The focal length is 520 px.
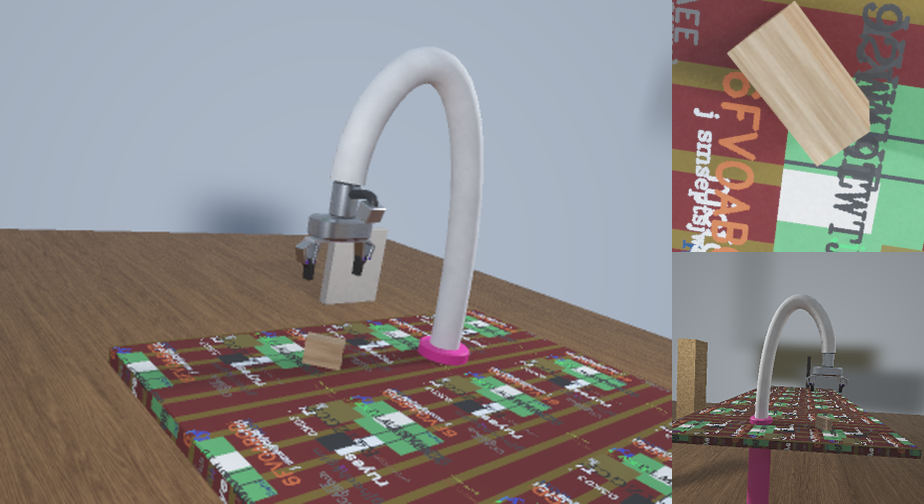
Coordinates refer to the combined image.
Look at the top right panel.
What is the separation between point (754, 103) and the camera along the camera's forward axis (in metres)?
0.261

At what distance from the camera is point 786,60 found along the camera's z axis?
8.18 inches

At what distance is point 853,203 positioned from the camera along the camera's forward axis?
0.273 meters

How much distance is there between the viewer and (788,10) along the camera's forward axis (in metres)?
0.217

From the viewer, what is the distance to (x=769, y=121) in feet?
0.863

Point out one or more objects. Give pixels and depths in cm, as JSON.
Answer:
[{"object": "block", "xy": [804, 83], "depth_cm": 21.0}]

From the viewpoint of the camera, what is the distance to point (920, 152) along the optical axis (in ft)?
0.850

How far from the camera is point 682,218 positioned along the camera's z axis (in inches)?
11.35

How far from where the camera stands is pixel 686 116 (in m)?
0.268
